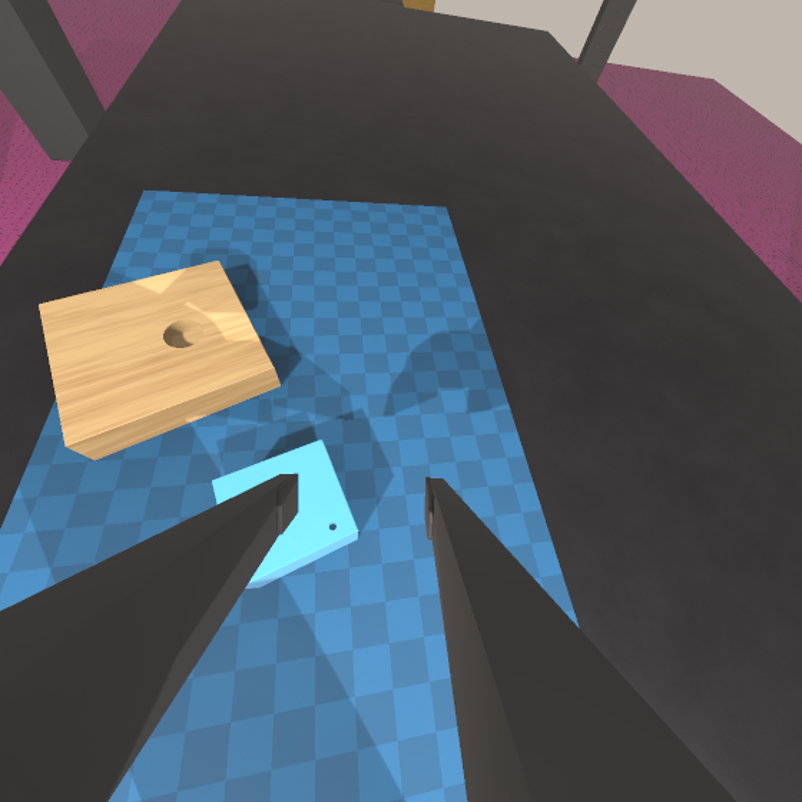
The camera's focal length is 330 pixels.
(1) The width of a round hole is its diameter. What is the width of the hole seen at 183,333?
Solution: approx. 3 cm
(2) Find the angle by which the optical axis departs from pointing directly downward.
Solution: approx. 30 deg
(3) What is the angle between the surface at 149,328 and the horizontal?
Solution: approx. 0 deg
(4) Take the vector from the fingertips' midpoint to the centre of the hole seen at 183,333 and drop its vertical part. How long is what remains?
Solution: approx. 20 cm
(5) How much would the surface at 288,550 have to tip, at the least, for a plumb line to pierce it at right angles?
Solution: approx. 0 deg
